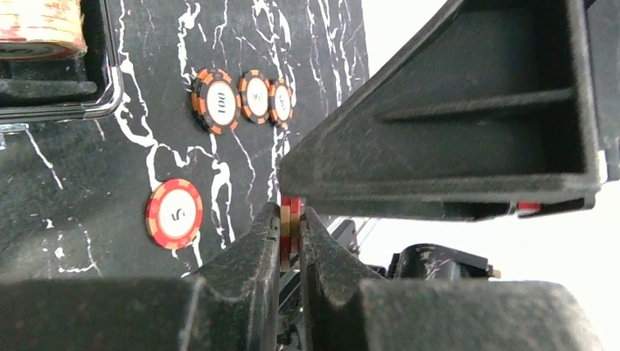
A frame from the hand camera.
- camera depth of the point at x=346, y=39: 44.7 centimeters.
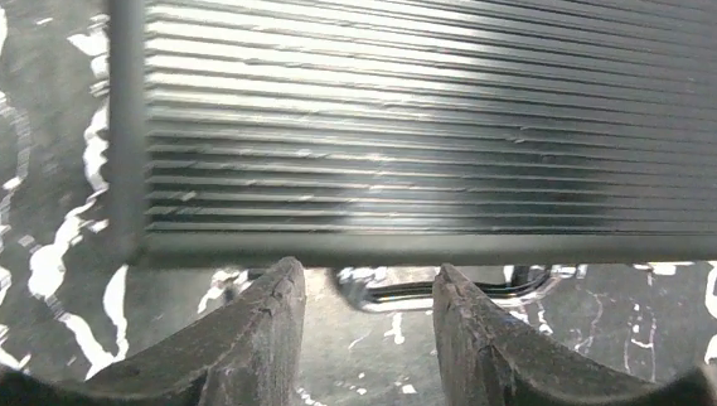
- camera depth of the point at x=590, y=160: 21.7 centimeters.
